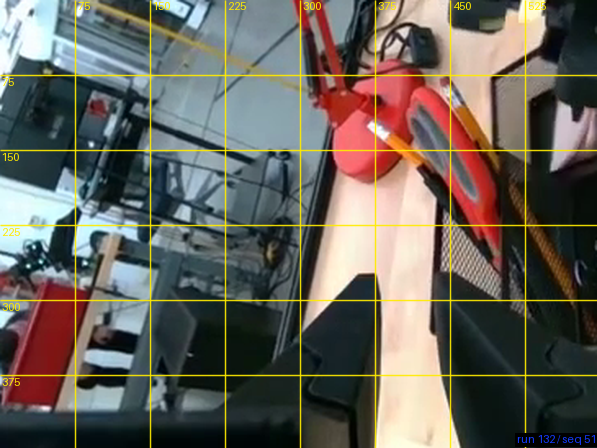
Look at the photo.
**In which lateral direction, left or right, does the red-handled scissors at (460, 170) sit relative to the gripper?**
right

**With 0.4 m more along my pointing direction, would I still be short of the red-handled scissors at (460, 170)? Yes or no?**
no

